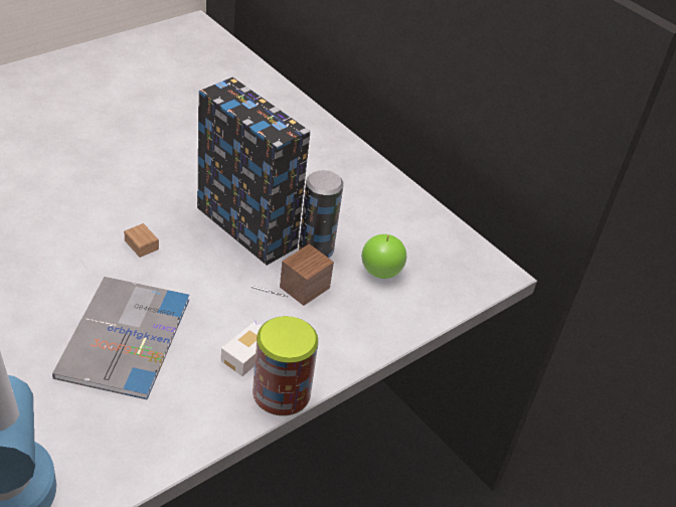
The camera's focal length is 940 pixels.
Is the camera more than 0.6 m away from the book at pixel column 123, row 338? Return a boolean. true
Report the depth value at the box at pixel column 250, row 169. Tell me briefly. 1.28 m from the camera.
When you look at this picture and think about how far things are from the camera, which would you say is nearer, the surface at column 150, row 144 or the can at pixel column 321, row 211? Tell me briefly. Going with the can at pixel column 321, row 211.
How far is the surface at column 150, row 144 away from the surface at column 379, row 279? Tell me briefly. Looks like 0.46 m.
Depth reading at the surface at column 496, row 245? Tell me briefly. 1.59 m.
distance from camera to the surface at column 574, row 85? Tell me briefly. Roughly 1.33 m.
